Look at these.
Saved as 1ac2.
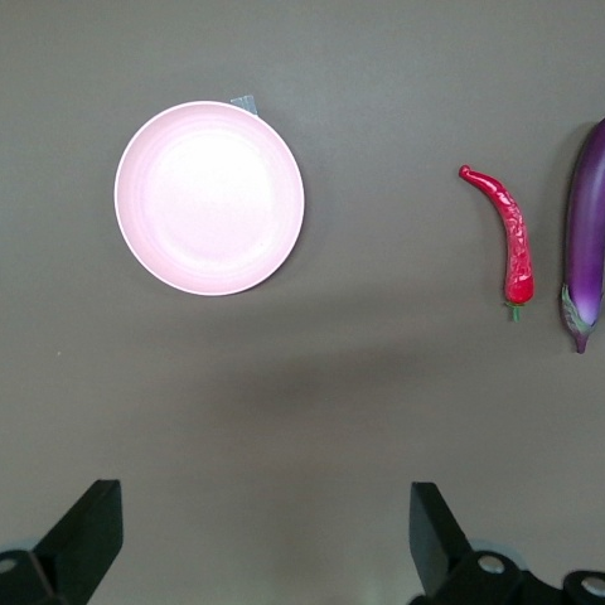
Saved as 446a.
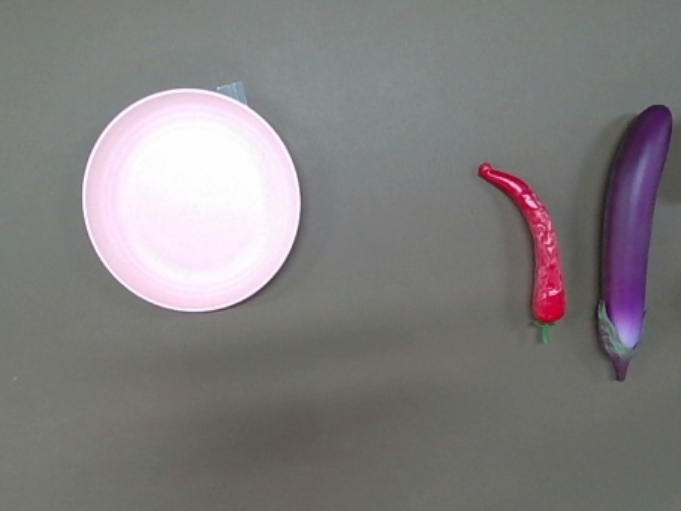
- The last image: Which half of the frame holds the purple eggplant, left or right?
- Right.
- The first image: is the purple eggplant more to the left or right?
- Right.
